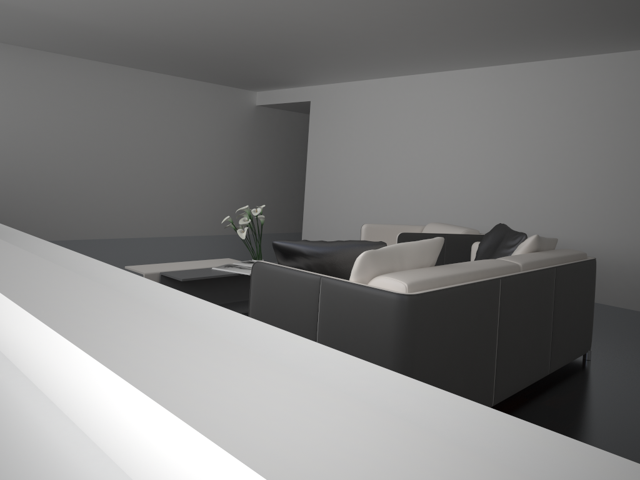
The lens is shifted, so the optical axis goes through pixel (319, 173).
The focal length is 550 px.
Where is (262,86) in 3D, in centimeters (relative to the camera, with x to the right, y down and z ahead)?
(-94, -143, 902)

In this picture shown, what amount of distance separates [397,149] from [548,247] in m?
3.90

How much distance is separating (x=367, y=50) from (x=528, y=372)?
13.2 feet

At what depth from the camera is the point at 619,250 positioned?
5.37 m

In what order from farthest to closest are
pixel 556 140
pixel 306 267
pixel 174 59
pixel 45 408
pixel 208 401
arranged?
pixel 174 59 → pixel 556 140 → pixel 306 267 → pixel 45 408 → pixel 208 401

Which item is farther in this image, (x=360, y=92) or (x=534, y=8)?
(x=360, y=92)

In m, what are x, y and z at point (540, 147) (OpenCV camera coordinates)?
(2.40, -0.29, 5.97)

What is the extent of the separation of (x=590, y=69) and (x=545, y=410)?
404 cm

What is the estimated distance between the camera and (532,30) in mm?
4894

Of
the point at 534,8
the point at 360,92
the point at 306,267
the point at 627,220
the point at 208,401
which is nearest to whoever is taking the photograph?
the point at 208,401

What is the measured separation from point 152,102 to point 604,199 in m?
6.20

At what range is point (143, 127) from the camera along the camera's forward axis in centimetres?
822

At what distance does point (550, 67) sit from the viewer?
5.94 m

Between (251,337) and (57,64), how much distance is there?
7648mm

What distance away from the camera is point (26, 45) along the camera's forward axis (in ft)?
22.8

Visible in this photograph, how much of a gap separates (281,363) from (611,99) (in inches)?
227

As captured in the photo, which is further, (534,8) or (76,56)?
(76,56)

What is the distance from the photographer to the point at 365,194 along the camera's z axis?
774 centimetres

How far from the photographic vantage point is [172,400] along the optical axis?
354 mm

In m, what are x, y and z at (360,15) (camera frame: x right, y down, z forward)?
(0.36, -1.37, 4.79)

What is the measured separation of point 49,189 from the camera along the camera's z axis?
7.33 metres

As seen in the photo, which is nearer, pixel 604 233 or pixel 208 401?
pixel 208 401

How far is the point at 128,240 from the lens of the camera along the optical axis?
784 cm
